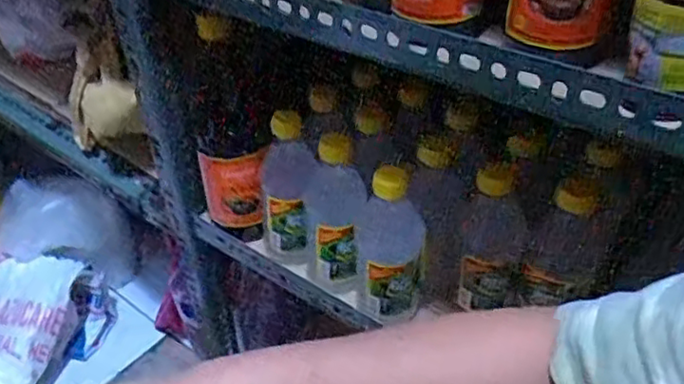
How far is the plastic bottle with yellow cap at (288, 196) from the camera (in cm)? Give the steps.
Edge pixels: (295, 112), (279, 261)
Real size ≈ 15.6 cm
Size in the image = √((295 − 279)² + (261 − 112)²) = 150 px
Focal length ≈ 640 px
Distance from the camera = focal length × real size ÷ size in the image = 640 × 15.6 ÷ 150 = 66.6 cm
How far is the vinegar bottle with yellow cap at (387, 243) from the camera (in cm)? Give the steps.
Edge pixels: (389, 163), (389, 323)
Real size ≈ 15.1 cm
Size in the image = 323 − 163 = 160 px
Distance from the camera = focal length × real size ÷ size in the image = 640 × 15.1 ÷ 160 = 60.4 cm
